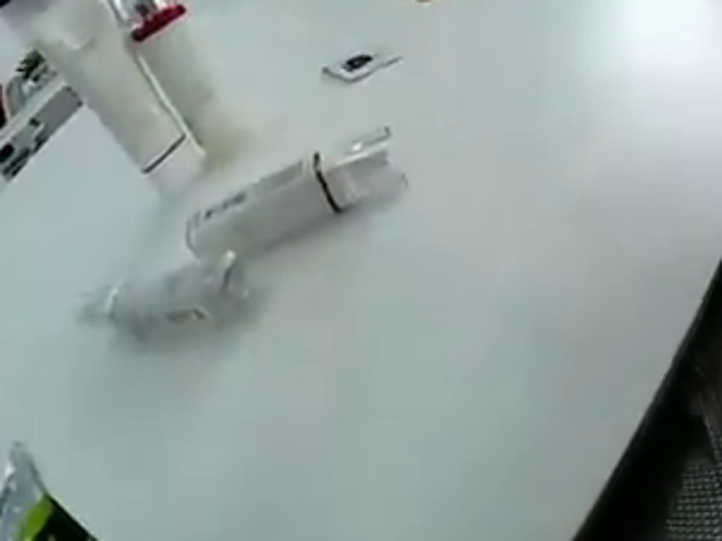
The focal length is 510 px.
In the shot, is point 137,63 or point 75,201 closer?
point 137,63

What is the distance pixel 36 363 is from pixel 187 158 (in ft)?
0.61

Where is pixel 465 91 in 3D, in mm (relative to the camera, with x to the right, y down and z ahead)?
(62, -121, 315)

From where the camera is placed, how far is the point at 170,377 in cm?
23.8

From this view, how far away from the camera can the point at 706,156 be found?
0.693 feet

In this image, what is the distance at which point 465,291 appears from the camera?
0.660 feet

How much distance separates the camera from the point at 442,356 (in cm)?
18.4

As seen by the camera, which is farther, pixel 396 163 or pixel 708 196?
pixel 396 163

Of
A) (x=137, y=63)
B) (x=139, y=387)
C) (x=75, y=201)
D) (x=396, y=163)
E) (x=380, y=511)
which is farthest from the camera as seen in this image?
(x=75, y=201)

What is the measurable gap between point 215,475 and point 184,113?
271mm

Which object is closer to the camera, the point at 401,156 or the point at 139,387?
the point at 139,387

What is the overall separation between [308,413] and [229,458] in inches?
1.54

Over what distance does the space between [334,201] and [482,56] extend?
0.18m

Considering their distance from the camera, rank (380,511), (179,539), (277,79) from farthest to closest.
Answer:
(277,79)
(179,539)
(380,511)

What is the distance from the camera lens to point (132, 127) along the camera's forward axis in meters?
0.33

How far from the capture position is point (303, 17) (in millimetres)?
607

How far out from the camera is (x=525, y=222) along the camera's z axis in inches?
8.51

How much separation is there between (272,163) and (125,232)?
136 mm

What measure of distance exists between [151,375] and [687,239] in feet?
0.86

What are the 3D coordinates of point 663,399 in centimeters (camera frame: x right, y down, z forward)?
(10.2, 4.0, 14.5)

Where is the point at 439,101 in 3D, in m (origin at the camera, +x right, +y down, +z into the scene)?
(0.046, -0.113, 0.317)

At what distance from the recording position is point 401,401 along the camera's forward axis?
17.8cm

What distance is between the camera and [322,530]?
0.16m
